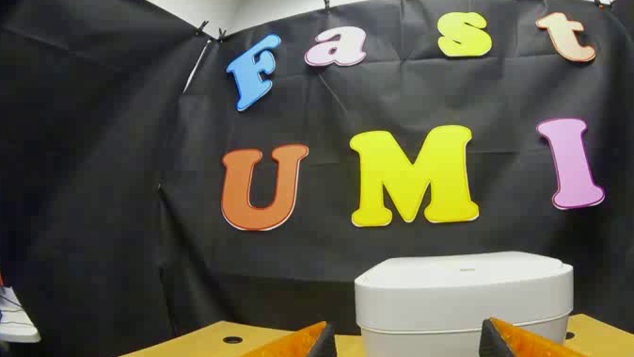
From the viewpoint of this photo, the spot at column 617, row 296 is 40.2 cm away.
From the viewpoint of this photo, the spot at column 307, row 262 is 77.7 cm away.
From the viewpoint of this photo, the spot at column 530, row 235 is 56.1 cm away.
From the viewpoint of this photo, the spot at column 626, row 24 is 48.1 cm away.
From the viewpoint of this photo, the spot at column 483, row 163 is 65.6 cm away.
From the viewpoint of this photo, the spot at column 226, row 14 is 130.7 cm away.
